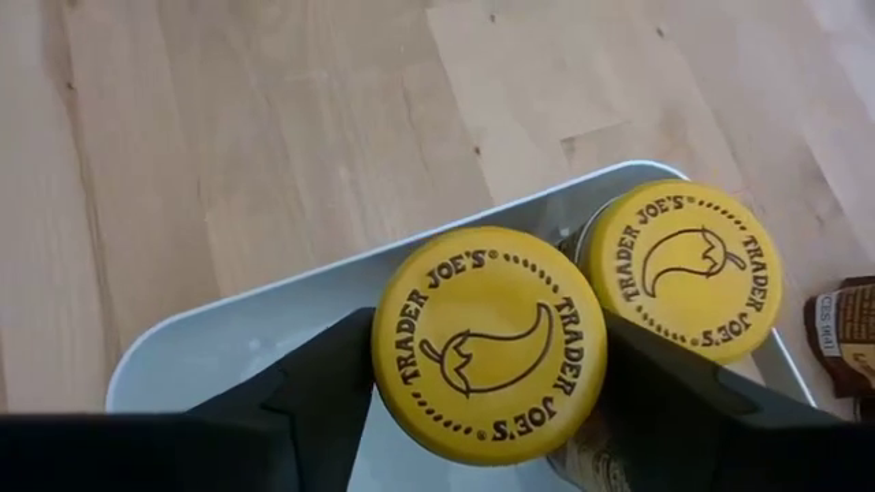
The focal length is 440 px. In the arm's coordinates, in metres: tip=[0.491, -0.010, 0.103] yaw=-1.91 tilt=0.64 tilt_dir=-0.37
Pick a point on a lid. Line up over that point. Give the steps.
Lid: at (397, 409)
Where the gripper would land: (483, 324)
Error right in the picture ≈ -0.020 m
Error up in the picture ≈ -0.019 m
Picture right, in the arm's axes = (cos(yaw), sin(yaw)) = (cos(-1.91), sin(-1.91)) = (-0.333, -0.943)
Picture up, in the arm's axes = (-sin(yaw), cos(yaw)) = (0.943, -0.333)
Move = error right * picture right + error up * picture up = -0.020 * (-0.333, -0.943) + (-0.019) * (0.943, -0.333) = (-0.011, 0.025) m
New position = tip + move = (0.491, -0.010) + (-0.011, 0.025) = (0.480, 0.015) m
Length of the move = sqrt((-0.011)^2 + 0.025^2) = 0.027 m
Already lined up (within 0.02 m)? 0.027 >= 0.02, so no
